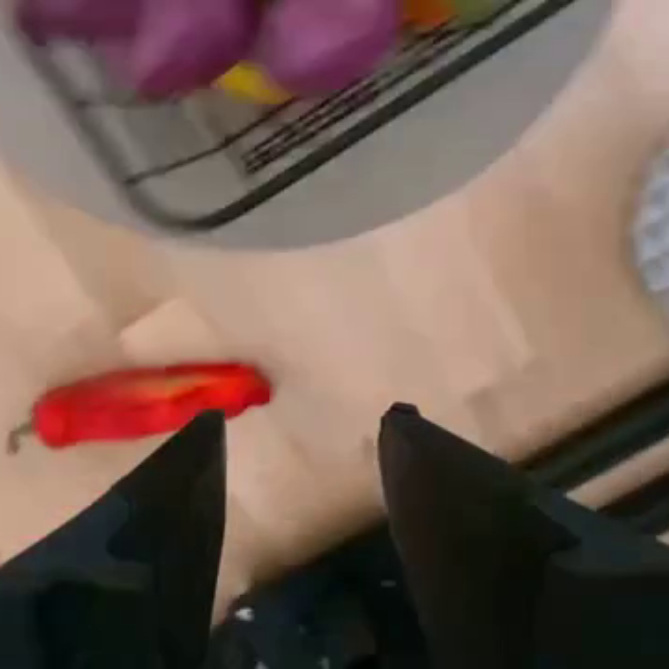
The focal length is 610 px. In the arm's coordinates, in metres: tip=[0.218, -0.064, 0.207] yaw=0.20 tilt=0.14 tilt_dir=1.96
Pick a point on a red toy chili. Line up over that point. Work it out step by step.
Red toy chili: pixel (147, 402)
Where the gripper would land: (282, 278)
Offset right in the picture ≈ -0.070 m
Offset up in the picture ≈ -0.062 m
Picture right, in the arm's axes = (cos(yaw), sin(yaw)) = (cos(0.20), sin(0.20)) = (0.980, 0.199)
Picture up, in the arm's axes = (-sin(yaw), cos(yaw)) = (-0.199, 0.980)
Move = offset right × picture right + offset up × picture up = -0.070 × (0.980, 0.199) + (-0.062) × (-0.199, 0.980) = (-0.056, -0.075) m
Goal = tip + move = (0.218, -0.064) + (-0.056, -0.075) = (0.162, -0.139) m
Length of the move = √((-0.056)² + (-0.075)²) = 0.094 m
Lined up before moving (within 0.02 m)? 0.094 ≥ 0.02, so no
